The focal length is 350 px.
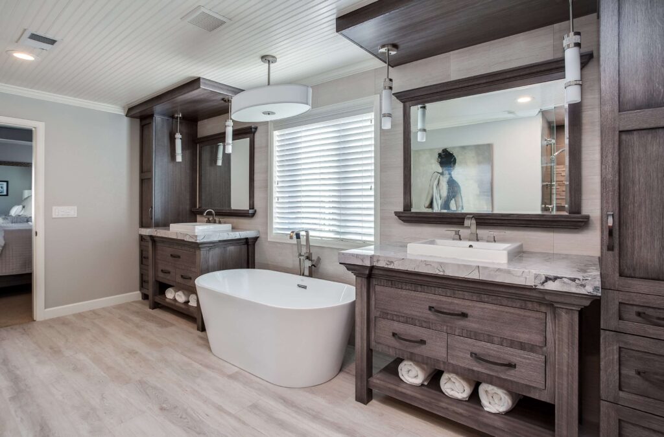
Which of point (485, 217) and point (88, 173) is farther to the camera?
point (88, 173)

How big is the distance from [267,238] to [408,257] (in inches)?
82.0

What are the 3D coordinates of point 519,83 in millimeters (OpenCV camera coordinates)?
(1160, -833, 2182)

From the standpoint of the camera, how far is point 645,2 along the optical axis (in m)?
1.39

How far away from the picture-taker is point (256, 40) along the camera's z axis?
2.55 meters

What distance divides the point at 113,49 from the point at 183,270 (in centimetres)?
206

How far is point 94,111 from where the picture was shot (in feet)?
13.4

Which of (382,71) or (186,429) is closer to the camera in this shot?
(186,429)

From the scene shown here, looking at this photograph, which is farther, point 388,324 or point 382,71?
point 382,71

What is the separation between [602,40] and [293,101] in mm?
1566

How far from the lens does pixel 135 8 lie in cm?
212

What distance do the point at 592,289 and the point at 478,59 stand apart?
1.64 metres

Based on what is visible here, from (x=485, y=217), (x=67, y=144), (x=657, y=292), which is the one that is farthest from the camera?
(x=67, y=144)

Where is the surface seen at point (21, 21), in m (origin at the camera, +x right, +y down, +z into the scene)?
(-2.00, -1.27, 2.28)

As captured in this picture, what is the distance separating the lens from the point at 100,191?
414cm

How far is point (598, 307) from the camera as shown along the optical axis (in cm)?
195

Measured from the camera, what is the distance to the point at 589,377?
2.01 meters

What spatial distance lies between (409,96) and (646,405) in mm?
2137

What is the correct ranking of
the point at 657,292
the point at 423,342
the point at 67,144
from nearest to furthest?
the point at 657,292
the point at 423,342
the point at 67,144

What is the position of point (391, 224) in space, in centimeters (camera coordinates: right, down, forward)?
(47, 5, 277)

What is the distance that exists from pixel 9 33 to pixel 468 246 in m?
3.41

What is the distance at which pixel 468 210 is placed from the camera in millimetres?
2381

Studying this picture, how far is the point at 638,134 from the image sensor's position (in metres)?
1.42
